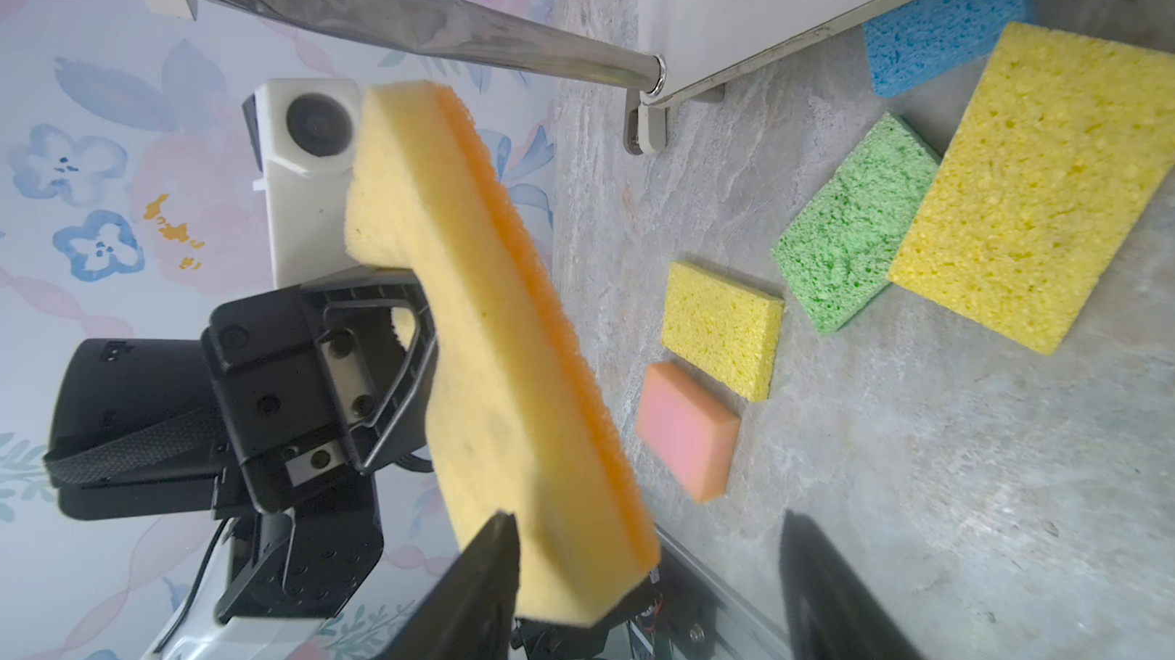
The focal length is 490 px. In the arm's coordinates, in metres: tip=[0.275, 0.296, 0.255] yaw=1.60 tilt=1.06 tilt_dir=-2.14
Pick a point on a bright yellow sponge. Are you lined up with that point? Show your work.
Bright yellow sponge: pixel (1084, 113)
Spot straight below the gripper: (643, 542)
Error right in the image ~ 0.019 m
Error up in the image ~ 0.113 m
Image right, in the arm's axes = (cos(yaw), sin(yaw)) = (cos(1.60), sin(1.60)) = (-0.029, 1.000)
Image up, in the arm's axes = (-sin(yaw), cos(yaw)) = (-1.000, -0.029)
Move = error right * image right + error up * image up = 0.019 * (-0.029, 1.000) + 0.113 * (-1.000, -0.029) = (-0.114, 0.016) m
New position = tip + move = (0.275, 0.296) + (-0.114, 0.016) = (0.161, 0.312) m
Length of the move = sqrt((-0.114)**2 + 0.016**2) = 0.115 m
Lined up (within 0.02 m)? 0.115 >= 0.02, so no
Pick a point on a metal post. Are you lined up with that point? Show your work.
Metal post: pixel (334, 1)
Spot straight below the gripper: (643, 542)
Error right in the image ~ -0.218 m
Error up in the image ~ 0.186 m
Image right, in the arm's axes = (cos(yaw), sin(yaw)) = (cos(1.60), sin(1.60)) = (-0.029, 1.000)
Image up, in the arm's axes = (-sin(yaw), cos(yaw)) = (-1.000, -0.029)
Move = error right * image right + error up * image up = -0.218 * (-0.029, 1.000) + 0.186 * (-1.000, -0.029) = (-0.180, -0.223) m
New position = tip + move = (0.275, 0.296) + (-0.180, -0.223) = (0.095, 0.073) m
Length of the move = sqrt((-0.180)**2 + (-0.223)**2) = 0.287 m
Lined up (within 0.02 m)? 0.287 >= 0.02, so no
